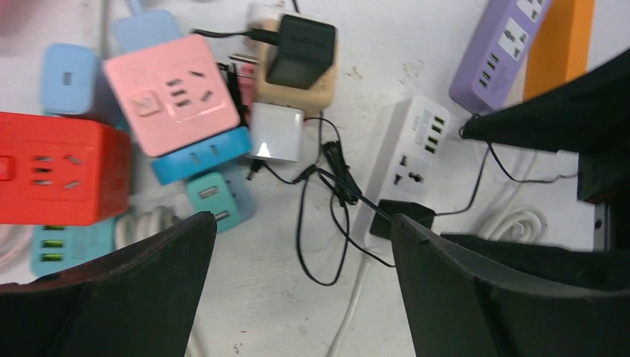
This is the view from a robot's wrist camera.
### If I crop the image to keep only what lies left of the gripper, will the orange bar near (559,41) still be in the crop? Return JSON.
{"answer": "no"}

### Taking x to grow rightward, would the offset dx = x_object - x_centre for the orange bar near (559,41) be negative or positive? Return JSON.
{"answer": "positive"}

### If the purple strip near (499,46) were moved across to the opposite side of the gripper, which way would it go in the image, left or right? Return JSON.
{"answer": "left"}

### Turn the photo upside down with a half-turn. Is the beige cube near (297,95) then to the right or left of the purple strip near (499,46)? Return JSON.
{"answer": "right"}

